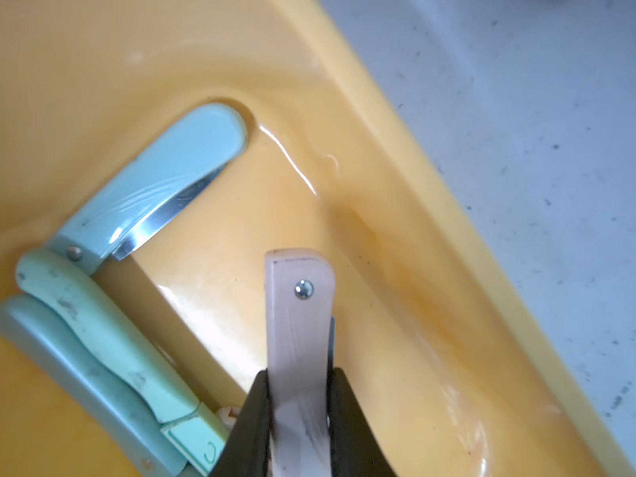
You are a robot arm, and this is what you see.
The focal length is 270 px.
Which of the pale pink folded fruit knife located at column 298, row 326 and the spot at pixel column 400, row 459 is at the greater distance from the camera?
The spot at pixel column 400, row 459 is farther.
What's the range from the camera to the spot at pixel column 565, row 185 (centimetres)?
Approximately 12.3 centimetres.
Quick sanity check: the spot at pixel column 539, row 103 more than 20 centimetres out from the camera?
nope
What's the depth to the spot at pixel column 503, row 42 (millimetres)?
Depth: 111 millimetres.
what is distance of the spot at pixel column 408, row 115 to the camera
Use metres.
Approximately 0.113 metres.
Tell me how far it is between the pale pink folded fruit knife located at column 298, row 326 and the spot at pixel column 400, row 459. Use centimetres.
10.5 centimetres
